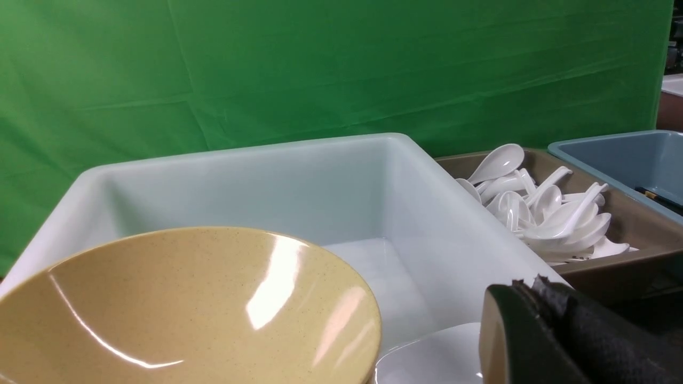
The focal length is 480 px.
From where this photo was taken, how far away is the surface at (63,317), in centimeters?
Around 30.9 centimeters.
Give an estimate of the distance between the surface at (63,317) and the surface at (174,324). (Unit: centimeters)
Around 7.3 centimeters.
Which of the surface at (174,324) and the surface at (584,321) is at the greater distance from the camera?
The surface at (174,324).
